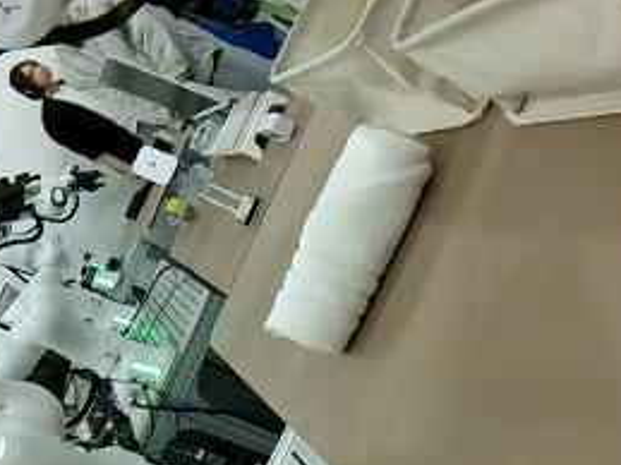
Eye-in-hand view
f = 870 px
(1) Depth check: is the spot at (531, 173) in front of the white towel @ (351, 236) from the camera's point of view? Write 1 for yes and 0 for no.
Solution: 1
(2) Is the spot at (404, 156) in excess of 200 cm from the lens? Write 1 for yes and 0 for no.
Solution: 0
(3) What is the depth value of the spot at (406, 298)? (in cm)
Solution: 72.1
